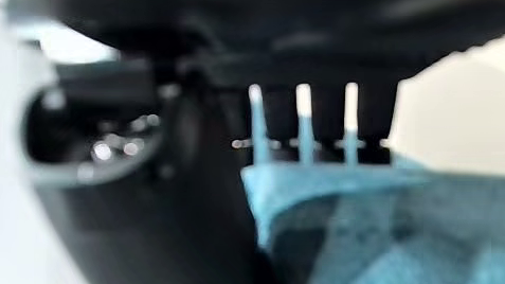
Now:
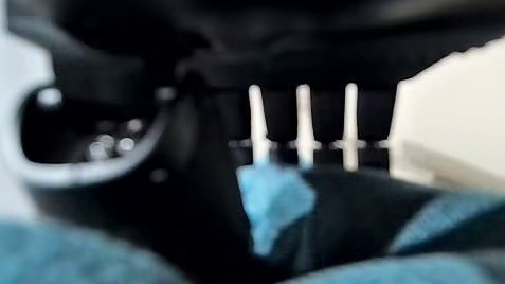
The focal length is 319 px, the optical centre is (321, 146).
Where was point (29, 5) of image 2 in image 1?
on the gripper
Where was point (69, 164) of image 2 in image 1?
on the gripper
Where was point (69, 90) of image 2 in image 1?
on the gripper
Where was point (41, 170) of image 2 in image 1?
on the gripper
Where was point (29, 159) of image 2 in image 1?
on the gripper
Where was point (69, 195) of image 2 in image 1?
on the gripper
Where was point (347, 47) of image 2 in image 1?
on the gripper
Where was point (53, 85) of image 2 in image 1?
on the gripper
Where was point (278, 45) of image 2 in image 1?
on the gripper
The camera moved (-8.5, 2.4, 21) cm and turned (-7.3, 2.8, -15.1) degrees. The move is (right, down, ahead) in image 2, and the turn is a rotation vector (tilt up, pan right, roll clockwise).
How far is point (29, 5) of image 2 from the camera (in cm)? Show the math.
In image 1: it moves with the camera, so can't triangulate
Depth ~ 5.2 cm
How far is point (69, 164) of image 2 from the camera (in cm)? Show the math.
In image 1: it moves with the camera, so can't triangulate
Depth ~ 6.5 cm
